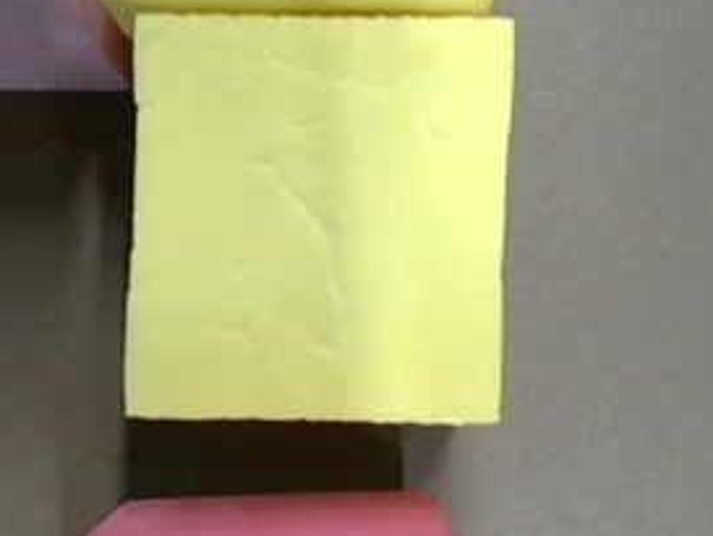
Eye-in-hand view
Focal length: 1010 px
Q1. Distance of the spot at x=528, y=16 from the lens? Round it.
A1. 22 centimeters.

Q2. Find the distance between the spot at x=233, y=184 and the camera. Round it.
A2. 16 centimeters.

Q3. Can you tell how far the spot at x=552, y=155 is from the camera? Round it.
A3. 22 centimeters.

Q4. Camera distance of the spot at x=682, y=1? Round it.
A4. 22 centimeters.

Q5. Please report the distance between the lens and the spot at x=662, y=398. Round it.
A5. 22 centimeters.

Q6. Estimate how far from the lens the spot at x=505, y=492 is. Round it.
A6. 21 centimeters.

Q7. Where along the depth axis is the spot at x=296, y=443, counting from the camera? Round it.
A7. 21 centimeters.

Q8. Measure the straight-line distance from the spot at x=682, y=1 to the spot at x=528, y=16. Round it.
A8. 3 centimeters.

